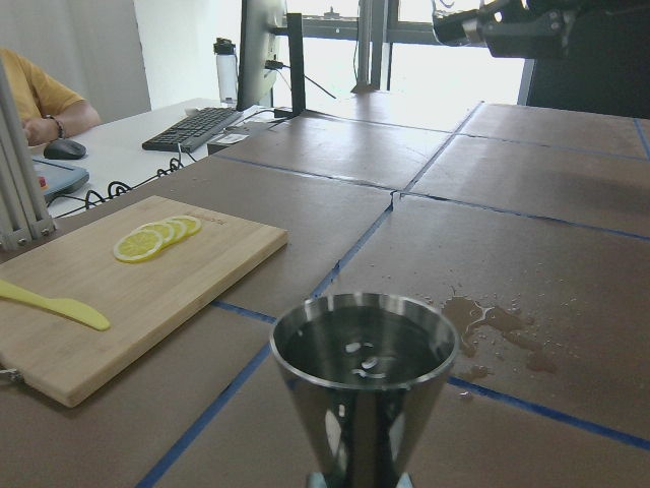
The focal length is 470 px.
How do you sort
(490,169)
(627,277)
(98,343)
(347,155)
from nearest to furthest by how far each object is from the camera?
(98,343) → (627,277) → (490,169) → (347,155)

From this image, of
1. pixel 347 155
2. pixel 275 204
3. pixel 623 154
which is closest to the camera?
pixel 275 204

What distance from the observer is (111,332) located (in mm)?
448

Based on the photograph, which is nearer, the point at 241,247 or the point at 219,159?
the point at 241,247

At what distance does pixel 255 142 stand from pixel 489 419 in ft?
2.922

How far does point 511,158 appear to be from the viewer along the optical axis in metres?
1.079

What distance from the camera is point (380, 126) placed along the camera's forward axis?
132.5 cm

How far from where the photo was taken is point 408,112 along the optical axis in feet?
4.820

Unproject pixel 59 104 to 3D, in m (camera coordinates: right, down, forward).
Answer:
(-0.805, -0.431, 1.424)

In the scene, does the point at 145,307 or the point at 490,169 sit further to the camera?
the point at 490,169

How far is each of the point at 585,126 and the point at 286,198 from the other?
1.053m

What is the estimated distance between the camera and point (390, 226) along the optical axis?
72.9cm

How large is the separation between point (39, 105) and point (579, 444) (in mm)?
1571

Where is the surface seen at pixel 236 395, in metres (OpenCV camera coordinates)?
(-0.077, 0.129, 0.408)

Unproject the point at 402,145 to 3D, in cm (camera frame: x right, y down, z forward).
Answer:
(18.7, -24.5, 114.5)

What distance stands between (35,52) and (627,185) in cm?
265.1

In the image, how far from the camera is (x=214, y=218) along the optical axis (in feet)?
2.244

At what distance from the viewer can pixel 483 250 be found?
0.666 metres

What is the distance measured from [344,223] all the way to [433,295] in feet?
0.728

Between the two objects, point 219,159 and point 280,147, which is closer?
point 219,159

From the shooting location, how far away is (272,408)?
0.396m

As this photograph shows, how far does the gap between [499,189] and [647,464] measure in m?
0.603

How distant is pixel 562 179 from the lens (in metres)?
0.943
